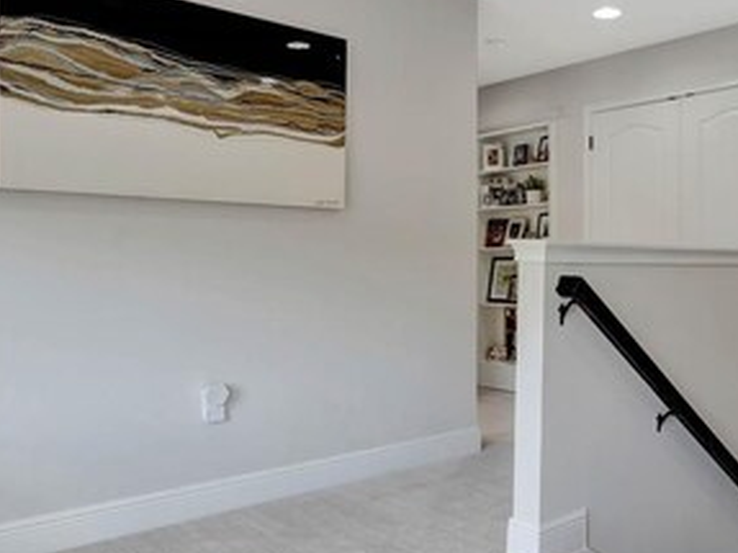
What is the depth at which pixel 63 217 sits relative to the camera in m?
2.82

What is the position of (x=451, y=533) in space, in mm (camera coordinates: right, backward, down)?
(310, -2688, 924)

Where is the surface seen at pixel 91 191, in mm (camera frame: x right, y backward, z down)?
(-926, -2824, -295)

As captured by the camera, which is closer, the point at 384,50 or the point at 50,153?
the point at 50,153

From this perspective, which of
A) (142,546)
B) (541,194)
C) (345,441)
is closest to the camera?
(142,546)

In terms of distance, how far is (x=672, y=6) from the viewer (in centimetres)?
389

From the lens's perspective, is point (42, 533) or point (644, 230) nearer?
point (42, 533)

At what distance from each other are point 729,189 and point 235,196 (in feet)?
9.42

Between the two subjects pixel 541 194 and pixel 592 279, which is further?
pixel 541 194

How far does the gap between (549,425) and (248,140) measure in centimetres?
165

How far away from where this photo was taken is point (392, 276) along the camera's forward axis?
358cm

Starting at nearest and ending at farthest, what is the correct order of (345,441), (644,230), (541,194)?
(345,441)
(644,230)
(541,194)

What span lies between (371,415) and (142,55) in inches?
69.2

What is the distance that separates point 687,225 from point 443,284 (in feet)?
5.90

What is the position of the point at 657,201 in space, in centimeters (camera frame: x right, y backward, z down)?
(188, -463, -49)

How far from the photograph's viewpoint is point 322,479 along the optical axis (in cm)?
334

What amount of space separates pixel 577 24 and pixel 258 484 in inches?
121

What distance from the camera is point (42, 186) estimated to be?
2.75 metres

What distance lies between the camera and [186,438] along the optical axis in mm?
3055

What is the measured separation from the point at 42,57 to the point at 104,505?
1.55 meters

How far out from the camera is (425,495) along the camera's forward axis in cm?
315

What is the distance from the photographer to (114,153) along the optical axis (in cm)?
287

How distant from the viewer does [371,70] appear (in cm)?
352
